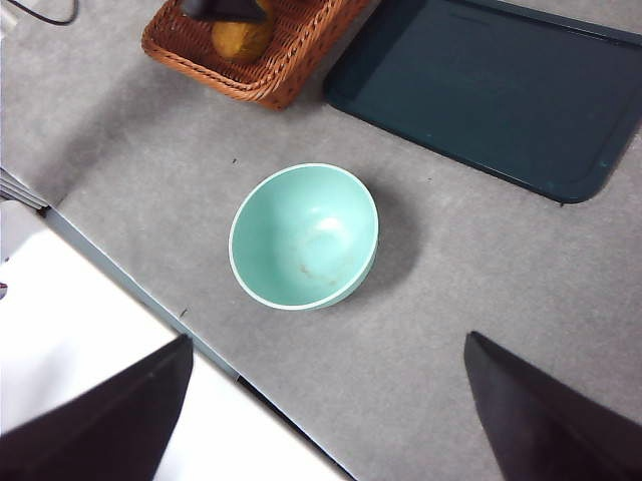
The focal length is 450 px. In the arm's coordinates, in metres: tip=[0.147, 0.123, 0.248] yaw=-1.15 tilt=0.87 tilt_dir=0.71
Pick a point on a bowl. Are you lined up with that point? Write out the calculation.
Bowl: at (303, 235)
Spot straight below the gripper: (433, 417)
Offset right in the image ~ -0.097 m
Offset up in the image ~ 0.150 m
Image right, in the arm's axes = (cos(yaw), sin(yaw)) = (cos(-1.15), sin(-1.15)) = (0.408, -0.913)
Image up, in the arm's axes = (-sin(yaw), cos(yaw)) = (0.913, 0.408)
Move = offset right * image right + offset up * image up = -0.097 * (0.408, -0.913) + 0.150 * (0.913, 0.408) = (0.097, 0.150) m
Goal = tip + move = (0.147, 0.123) + (0.097, 0.150) = (0.244, 0.273) m
Length of the move = sqrt(0.097**2 + 0.150**2) = 0.179 m
Lined up (within 0.02 m)? 0.179 >= 0.02, so no
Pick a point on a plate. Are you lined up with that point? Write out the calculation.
Plate: at (492, 90)
Spot straight below the gripper: (433, 417)
Offset right in the image ~ 0.077 m
Offset up in the image ~ 0.266 m
Image right, in the arm's axes = (cos(yaw), sin(yaw)) = (cos(-1.15), sin(-1.15)) = (0.408, -0.913)
Image up, in the arm's axes = (-sin(yaw), cos(yaw)) = (0.913, 0.408)
Move = offset right * image right + offset up * image up = 0.077 * (0.408, -0.913) + 0.266 * (0.913, 0.408) = (0.274, 0.038) m
Goal = tip + move = (0.147, 0.123) + (0.274, 0.038) = (0.421, 0.161) m
Length of the move = sqrt(0.274**2 + 0.038**2) = 0.277 m
Lined up (within 0.02 m)? 0.277 >= 0.02, so no
